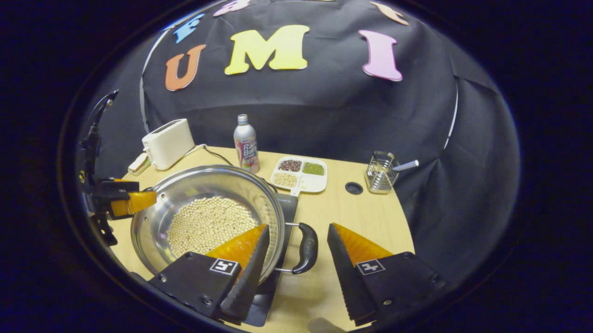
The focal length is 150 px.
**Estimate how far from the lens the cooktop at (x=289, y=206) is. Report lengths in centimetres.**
30.0

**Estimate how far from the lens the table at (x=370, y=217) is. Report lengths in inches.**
12.4

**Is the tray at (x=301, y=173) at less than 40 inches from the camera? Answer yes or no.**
yes

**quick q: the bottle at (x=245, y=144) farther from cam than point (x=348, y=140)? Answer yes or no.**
no

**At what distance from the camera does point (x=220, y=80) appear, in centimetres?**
45.4

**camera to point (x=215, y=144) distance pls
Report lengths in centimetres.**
66.7

